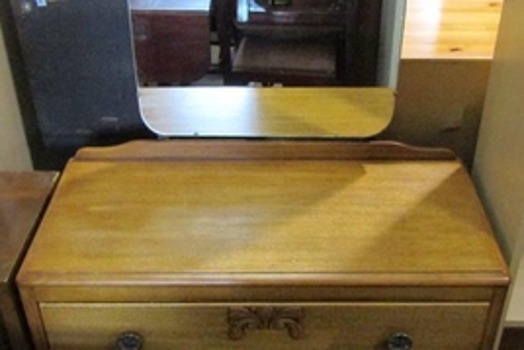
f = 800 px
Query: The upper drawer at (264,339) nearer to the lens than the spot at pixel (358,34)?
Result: yes
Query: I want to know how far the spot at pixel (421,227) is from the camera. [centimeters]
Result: The spot at pixel (421,227) sits about 140 centimeters away.
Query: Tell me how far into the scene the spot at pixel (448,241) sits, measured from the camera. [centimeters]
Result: Depth: 138 centimeters.
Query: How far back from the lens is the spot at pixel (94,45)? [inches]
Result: Maybe 66 inches.
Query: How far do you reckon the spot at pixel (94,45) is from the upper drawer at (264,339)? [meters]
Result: ~0.71 meters
